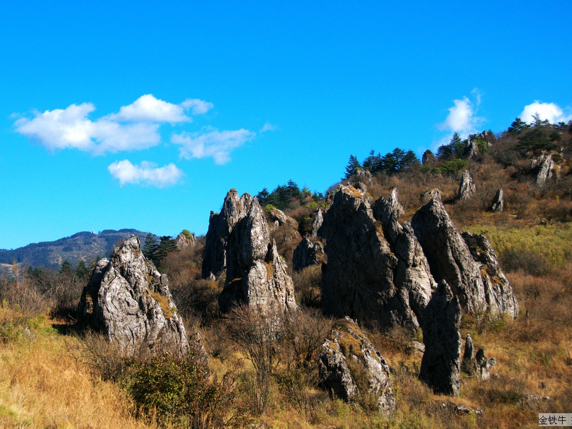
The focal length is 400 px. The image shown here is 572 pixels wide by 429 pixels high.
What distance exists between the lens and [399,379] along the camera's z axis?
17028 mm

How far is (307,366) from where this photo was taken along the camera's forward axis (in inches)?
637

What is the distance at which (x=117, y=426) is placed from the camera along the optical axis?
9378mm

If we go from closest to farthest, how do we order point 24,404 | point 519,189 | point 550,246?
1. point 24,404
2. point 550,246
3. point 519,189

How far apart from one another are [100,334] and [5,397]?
694 cm

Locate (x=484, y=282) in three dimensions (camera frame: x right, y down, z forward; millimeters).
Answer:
(12941, 4467, 26427)

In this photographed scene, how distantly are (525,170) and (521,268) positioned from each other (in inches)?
1244

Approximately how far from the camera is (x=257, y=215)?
29.3 metres

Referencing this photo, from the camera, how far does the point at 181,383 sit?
10.5 m

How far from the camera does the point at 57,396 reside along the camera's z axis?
34.1ft

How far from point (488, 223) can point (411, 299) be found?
3147 cm

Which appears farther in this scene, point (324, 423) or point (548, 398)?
point (548, 398)

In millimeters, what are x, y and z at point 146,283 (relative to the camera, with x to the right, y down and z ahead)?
(-6428, 3185, 18637)

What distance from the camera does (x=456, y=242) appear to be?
87.4 feet

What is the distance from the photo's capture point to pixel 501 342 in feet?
77.4

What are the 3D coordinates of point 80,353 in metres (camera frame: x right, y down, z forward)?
(-7.24, 4.91, 14.20)

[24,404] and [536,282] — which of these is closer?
[24,404]

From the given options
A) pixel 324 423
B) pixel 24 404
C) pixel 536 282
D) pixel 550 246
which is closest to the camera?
pixel 24 404

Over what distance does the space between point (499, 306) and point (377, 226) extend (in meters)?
9.37

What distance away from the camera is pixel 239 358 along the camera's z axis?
20975mm

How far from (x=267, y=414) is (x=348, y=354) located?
3566mm

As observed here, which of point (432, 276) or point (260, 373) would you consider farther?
point (432, 276)

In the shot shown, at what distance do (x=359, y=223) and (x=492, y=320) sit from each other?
33.1 feet
